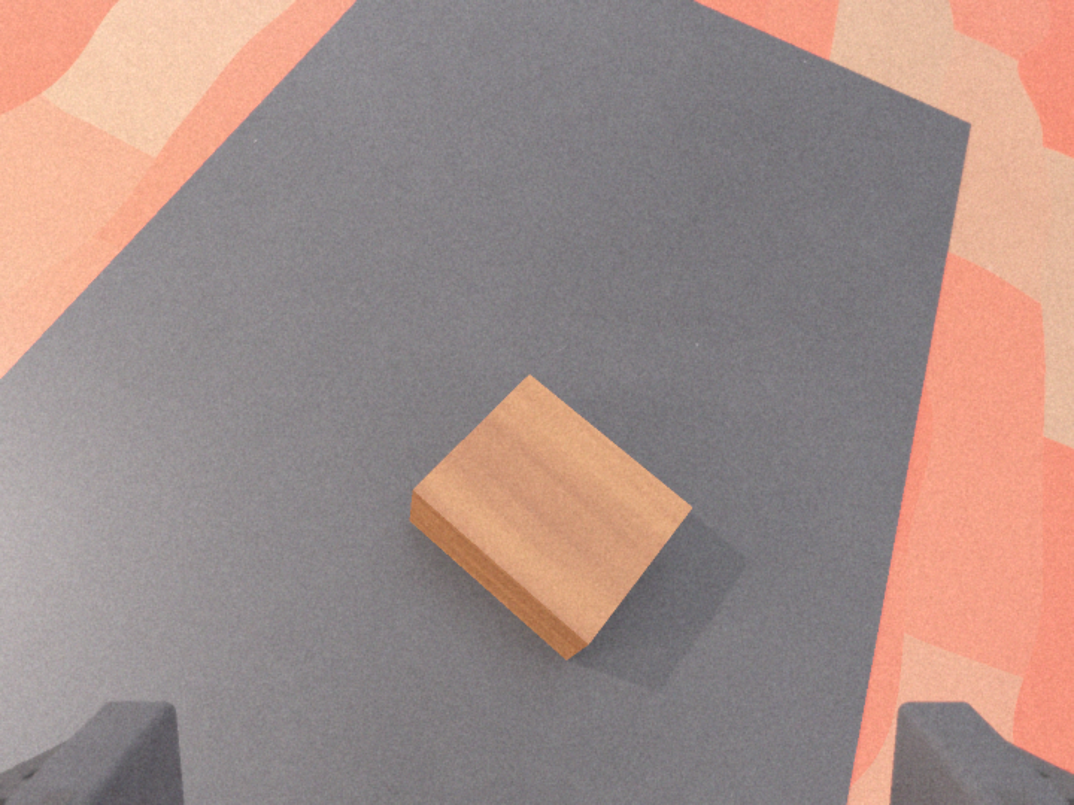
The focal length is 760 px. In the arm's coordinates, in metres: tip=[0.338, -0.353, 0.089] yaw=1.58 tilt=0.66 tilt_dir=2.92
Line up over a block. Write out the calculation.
Block: at (548, 515)
Spot straight below the gripper: (463, 784)
Gap right in the picture ≈ 0.015 m
Gap up in the picture ≈ 0.056 m
Picture right, in the arm's axes = (cos(yaw), sin(yaw)) = (cos(1.58), sin(1.58)) = (-0.009, 1.000)
Picture up, in the arm's axes = (-sin(yaw), cos(yaw)) = (-1.000, -0.009)
Move = gap right * picture right + gap up * picture up = 0.015 * (-0.009, 1.000) + 0.056 * (-1.000, -0.009) = (-0.056, 0.014) m
Goal = tip + move = (0.338, -0.353) + (-0.056, 0.014) = (0.282, -0.339) m
Length of the move = sqrt((-0.056)^2 + 0.014^2) = 0.058 m
Lined up before moving (within 0.02 m)? 0.058 >= 0.02, so no
